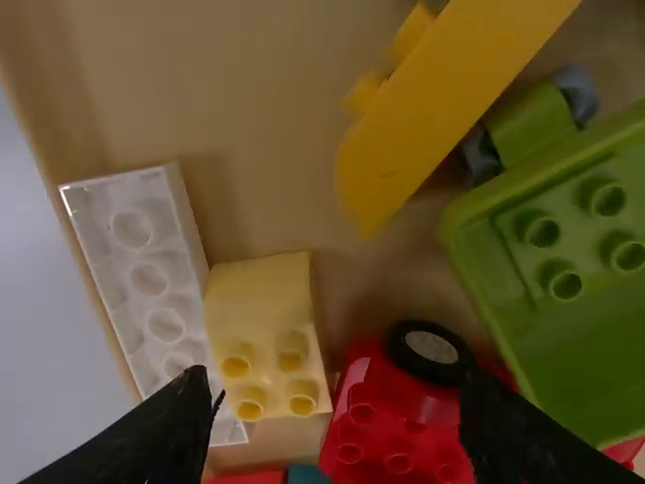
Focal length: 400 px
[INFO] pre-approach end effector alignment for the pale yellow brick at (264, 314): 2.0 cm left and 0.4 cm up
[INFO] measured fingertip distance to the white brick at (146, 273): 6.8 cm
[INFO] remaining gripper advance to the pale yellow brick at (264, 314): 2.4 cm
